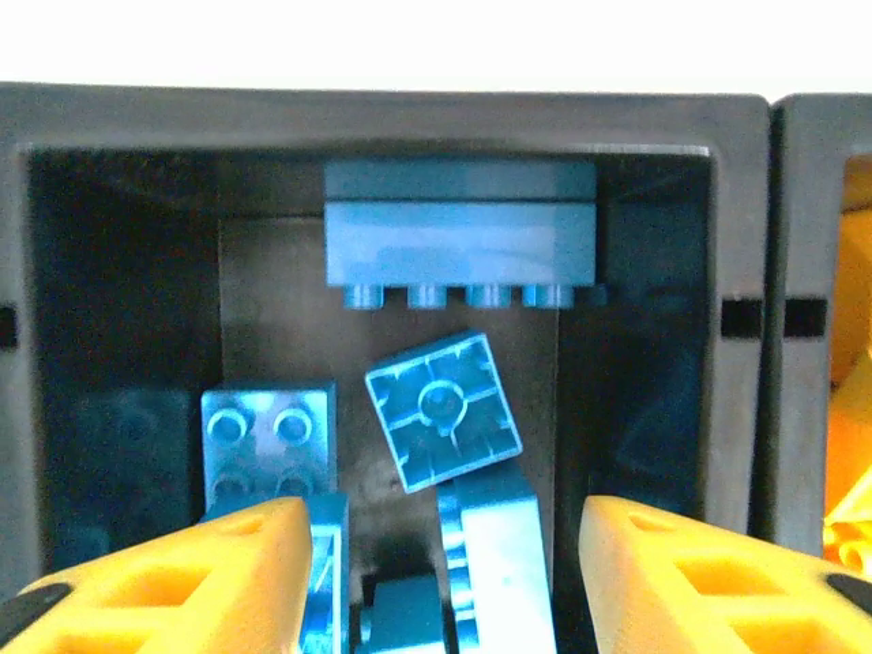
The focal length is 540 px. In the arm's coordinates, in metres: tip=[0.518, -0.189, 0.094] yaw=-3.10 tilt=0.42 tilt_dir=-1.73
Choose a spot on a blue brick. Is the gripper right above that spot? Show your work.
Blue brick: pixel (438, 395)
Spot straight below the gripper: (430, 456)
Error right in the picture ≈ 0.003 m
Error up in the picture ≈ 0.015 m
Picture right, in the arm's axes = (cos(yaw), sin(yaw)) = (cos(-3.10), sin(-3.10)) = (-0.999, -0.042)
Picture up, in the arm's axes = (-sin(yaw), cos(yaw)) = (0.042, -0.999)
Move = error right * picture right + error up * picture up = 0.003 * (-0.999, -0.042) + 0.015 * (0.042, -0.999) = (-0.002, -0.015) m
Target = tip + move = (0.518, -0.189) + (-0.002, -0.015) = (0.516, -0.204) m
Distance to move = sqrt((-0.002)^2 + (-0.015)^2) = 0.015 m
Lined up (within 0.02 m)? 0.015 < 0.02, so yes
